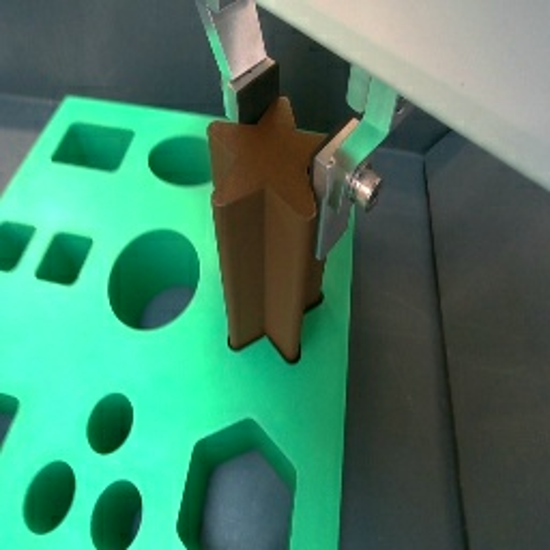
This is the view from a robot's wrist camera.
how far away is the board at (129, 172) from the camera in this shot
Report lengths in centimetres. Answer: about 24.1 cm
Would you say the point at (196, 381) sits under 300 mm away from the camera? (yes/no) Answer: yes
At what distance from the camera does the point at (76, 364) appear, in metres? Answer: about 0.176 m
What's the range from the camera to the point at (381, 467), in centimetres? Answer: about 20.3 cm
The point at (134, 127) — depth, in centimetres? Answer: about 26.2 cm
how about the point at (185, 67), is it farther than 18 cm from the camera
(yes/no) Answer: yes
